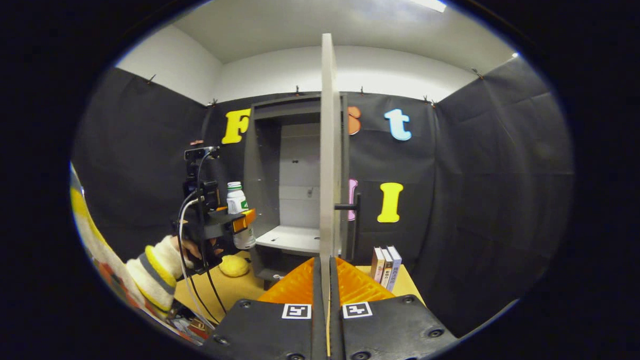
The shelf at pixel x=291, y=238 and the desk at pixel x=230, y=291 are 42.7 cm apart.
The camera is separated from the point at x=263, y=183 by 68.0 cm.
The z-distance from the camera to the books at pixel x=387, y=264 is 54.0 cm.
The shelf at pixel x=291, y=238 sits 60.7 cm from the camera.
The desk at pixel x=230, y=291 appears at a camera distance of 51.6 cm.
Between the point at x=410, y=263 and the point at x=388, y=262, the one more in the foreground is the point at x=388, y=262.
